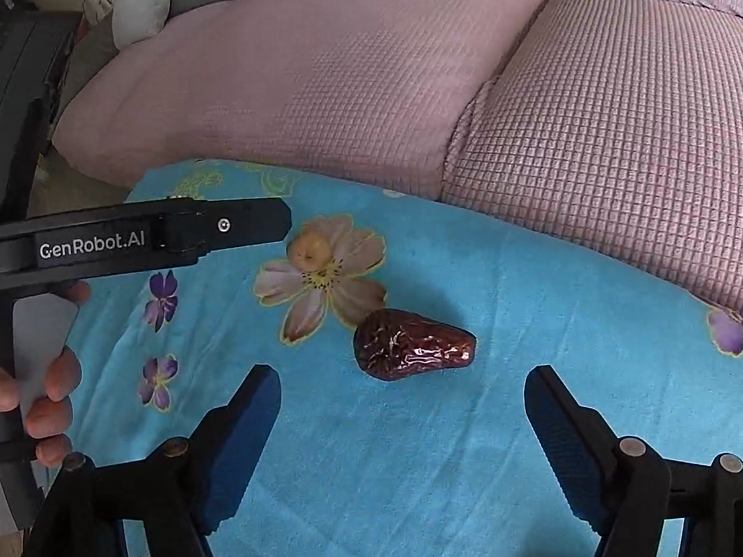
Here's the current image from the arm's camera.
The large wrinkled dark-red date located at column 395, row 342 has a width of 2.7 cm.
Measured from the camera, the cloth located at column 406, row 513 is 15.0 cm away.
Tip to tip, the large wrinkled dark-red date located at column 395, row 342 measures about 5.5 cm.
